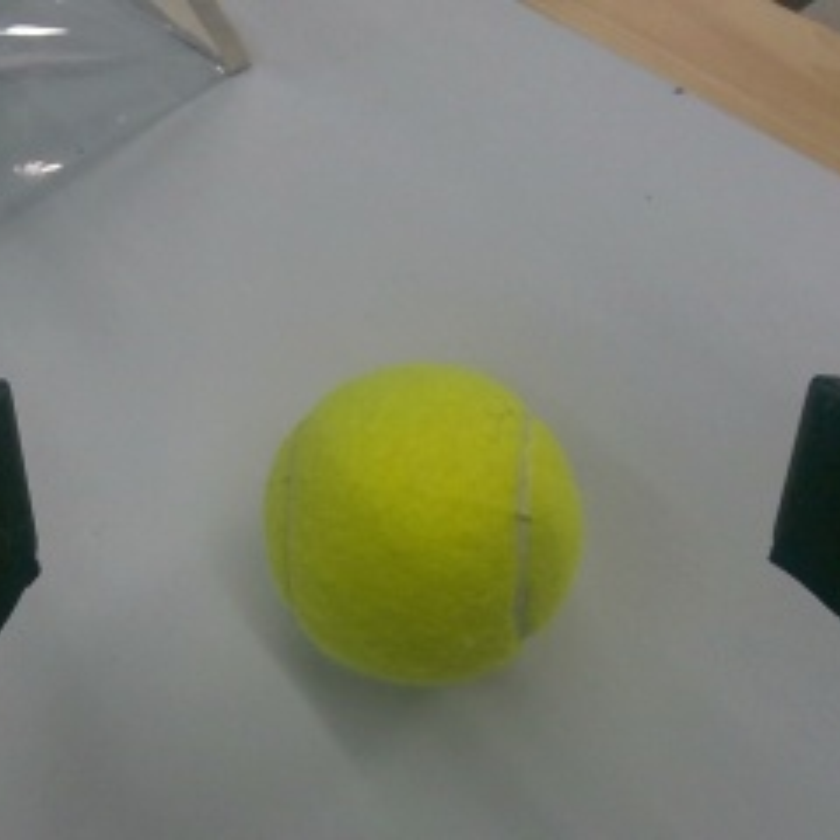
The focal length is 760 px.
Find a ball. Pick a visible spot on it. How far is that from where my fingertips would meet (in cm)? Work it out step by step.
Where the fingertips would meet: at (408, 464), depth ~ 11.2 cm
Ball: at (421, 519), depth ~ 13.4 cm
Forward = object depth - fingertip depth = 13.4 - 11.2 = 2.2 cm
Right of the fingertips ~ 0.4 cm
Down from the fingertips ~ 1.1 cm
Distance = sqrt(forward**2 + right**2 + down**2) = sqrt(2.2**2 + 0.4**2 + 1.1**2) = 2.5 cm
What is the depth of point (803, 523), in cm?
8.6
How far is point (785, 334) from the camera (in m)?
0.22
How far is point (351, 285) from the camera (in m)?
0.24
